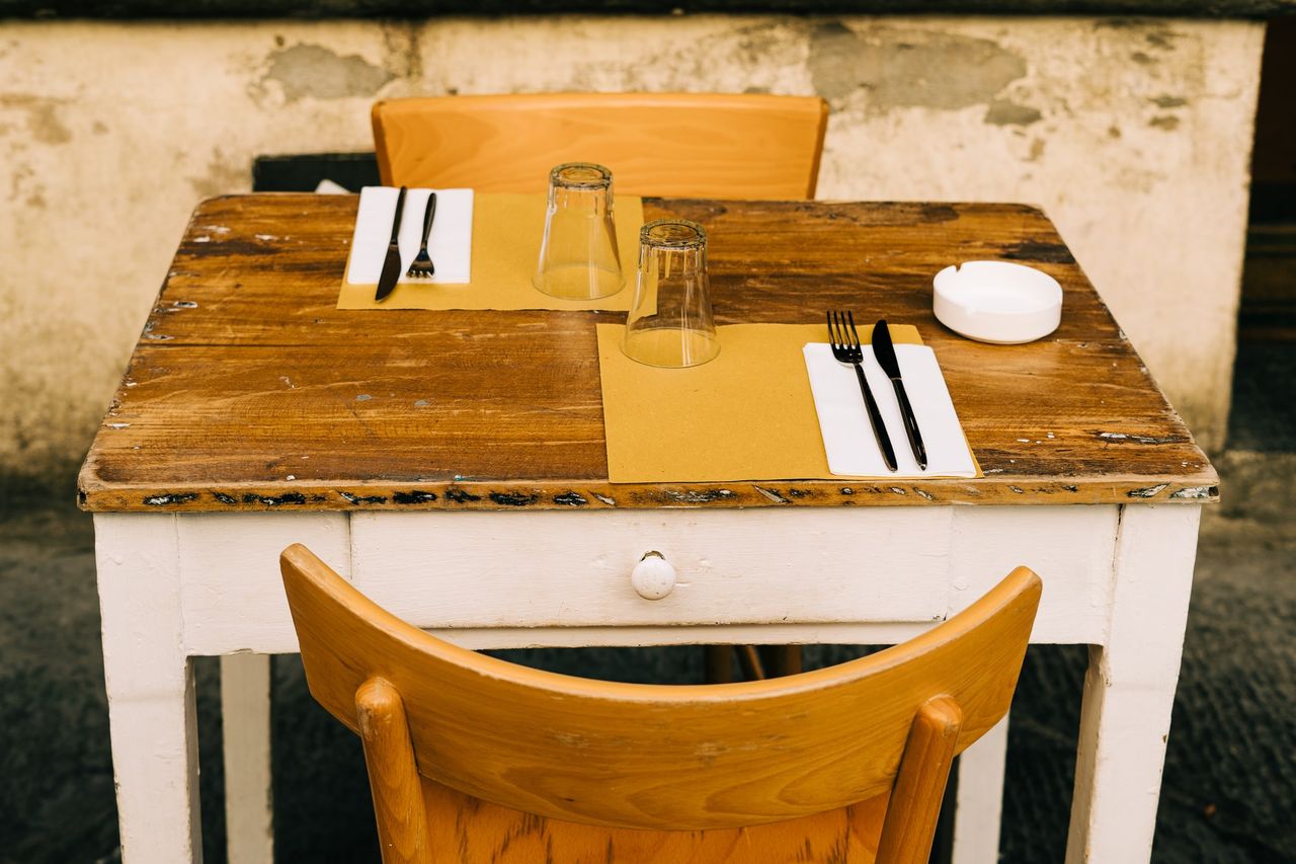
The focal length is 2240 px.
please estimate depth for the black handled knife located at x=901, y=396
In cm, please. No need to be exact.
183 cm

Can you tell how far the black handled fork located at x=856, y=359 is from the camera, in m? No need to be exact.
1.89 m

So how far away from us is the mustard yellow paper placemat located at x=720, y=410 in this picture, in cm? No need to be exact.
181 cm

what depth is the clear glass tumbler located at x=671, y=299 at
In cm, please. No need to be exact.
186 cm

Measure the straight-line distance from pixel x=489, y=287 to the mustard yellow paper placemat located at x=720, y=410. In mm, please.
311 mm

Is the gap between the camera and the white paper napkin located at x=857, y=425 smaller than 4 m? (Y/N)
Y

